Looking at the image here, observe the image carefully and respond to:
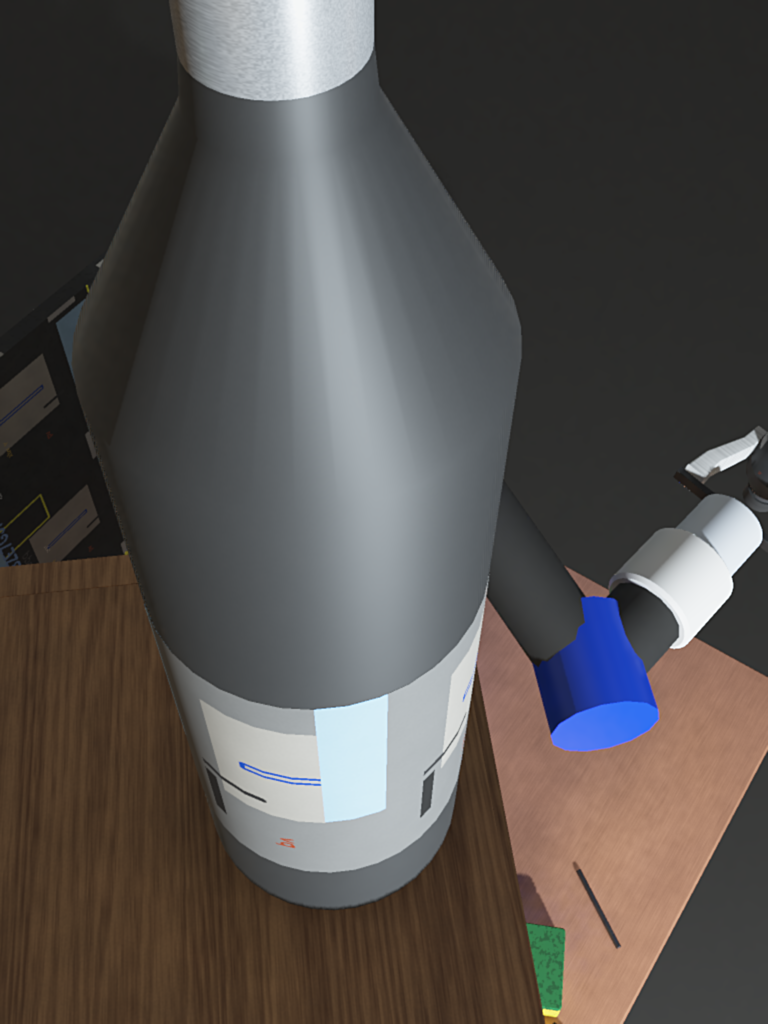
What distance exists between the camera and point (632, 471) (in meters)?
2.349

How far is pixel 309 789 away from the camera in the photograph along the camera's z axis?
303 mm

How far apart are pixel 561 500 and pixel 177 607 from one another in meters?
2.101

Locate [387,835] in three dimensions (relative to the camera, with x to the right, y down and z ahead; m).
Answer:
(0.001, 0.097, 0.343)

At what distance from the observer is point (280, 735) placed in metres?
0.276

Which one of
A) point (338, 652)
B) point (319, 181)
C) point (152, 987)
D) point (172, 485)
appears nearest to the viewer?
point (319, 181)

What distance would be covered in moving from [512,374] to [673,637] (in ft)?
2.196

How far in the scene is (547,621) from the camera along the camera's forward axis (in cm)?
82.0

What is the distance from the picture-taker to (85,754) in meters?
0.422

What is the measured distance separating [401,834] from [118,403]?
0.193 m

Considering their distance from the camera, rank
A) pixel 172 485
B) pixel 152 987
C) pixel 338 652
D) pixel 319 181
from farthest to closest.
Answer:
pixel 152 987 → pixel 338 652 → pixel 172 485 → pixel 319 181

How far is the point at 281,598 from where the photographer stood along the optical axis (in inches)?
8.81

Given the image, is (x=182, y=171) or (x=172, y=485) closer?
(x=182, y=171)

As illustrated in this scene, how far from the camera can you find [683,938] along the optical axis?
181.1cm

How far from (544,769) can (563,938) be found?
163 millimetres

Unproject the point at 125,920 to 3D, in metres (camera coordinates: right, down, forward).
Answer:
(-0.087, 0.138, 0.387)

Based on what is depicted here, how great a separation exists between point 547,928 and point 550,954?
0.069 ft

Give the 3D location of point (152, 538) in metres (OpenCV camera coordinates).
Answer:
(-0.045, 0.005, 0.225)

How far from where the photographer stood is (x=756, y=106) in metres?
3.064

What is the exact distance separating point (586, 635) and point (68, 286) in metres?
0.704

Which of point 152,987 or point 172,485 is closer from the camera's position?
point 172,485

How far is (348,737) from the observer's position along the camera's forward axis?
10.94 inches

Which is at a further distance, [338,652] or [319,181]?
[338,652]
